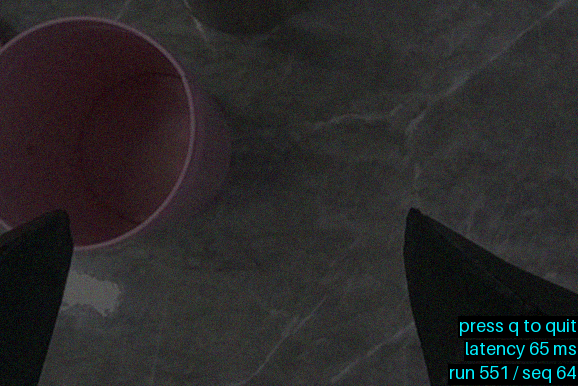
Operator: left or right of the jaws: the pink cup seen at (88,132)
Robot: left
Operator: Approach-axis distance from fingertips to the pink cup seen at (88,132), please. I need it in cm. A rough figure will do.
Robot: 19
